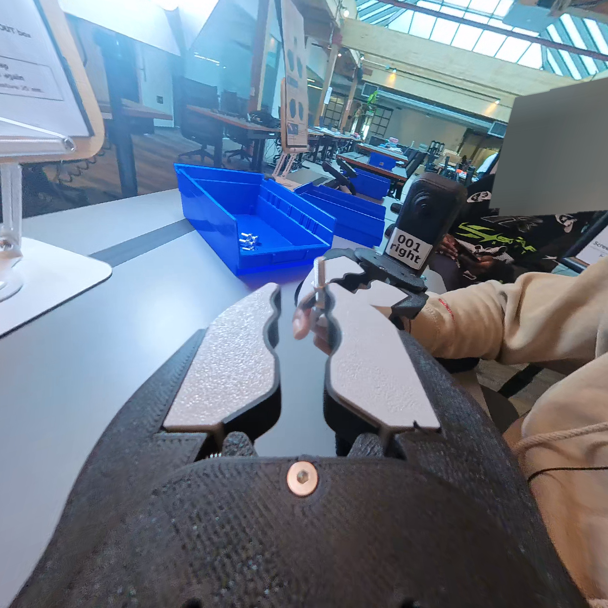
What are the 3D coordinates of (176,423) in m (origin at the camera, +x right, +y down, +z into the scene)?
(-0.032, 0.030, 0.063)

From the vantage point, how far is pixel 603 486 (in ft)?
0.666

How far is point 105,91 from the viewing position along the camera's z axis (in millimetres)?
3037

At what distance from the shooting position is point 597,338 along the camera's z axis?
0.931 feet

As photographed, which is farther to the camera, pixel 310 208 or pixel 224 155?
pixel 224 155

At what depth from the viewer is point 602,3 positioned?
10.438ft

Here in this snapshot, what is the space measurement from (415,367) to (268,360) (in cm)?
4.6

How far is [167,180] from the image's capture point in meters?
2.879

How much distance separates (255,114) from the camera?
11.083 ft

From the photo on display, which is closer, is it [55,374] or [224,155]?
[55,374]

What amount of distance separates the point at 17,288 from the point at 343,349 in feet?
1.315

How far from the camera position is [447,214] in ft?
0.691

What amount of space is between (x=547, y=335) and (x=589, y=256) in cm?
41.3

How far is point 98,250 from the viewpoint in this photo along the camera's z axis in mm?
400

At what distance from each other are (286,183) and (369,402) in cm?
131.9

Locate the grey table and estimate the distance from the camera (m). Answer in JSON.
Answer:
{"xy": [98, 345], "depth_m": 0.270}

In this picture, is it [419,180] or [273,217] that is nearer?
[419,180]

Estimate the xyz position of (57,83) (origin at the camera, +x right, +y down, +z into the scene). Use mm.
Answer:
(-258, -231, 267)
